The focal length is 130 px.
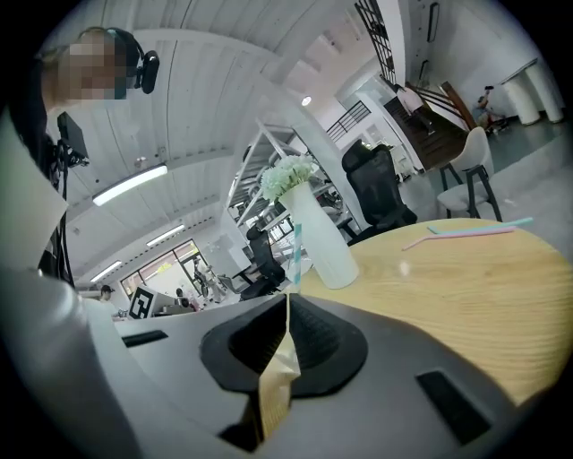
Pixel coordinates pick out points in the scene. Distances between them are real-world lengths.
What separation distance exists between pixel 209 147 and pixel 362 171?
8.578 feet

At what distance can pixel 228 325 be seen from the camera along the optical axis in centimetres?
6.9

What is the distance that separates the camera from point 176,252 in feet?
13.078

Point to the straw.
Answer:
(297, 254)

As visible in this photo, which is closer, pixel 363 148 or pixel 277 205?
pixel 363 148

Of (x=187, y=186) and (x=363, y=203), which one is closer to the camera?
(x=363, y=203)

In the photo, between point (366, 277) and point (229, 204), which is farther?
point (229, 204)

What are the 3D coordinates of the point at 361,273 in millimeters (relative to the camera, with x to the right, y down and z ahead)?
(165, 104, 279)

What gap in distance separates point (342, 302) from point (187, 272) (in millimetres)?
5682

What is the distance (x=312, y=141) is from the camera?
1.414 m

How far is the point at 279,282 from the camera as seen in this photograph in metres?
1.486

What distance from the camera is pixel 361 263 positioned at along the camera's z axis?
1.042ft

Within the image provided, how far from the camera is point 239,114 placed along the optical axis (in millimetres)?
1839

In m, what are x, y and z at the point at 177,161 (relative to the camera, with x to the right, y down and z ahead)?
(-1.931, -1.152, 1.832)

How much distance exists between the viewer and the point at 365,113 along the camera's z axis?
4440 millimetres

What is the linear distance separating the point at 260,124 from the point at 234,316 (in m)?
1.629

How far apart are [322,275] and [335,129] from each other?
7.488 m

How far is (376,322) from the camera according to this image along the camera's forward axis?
0.070 meters
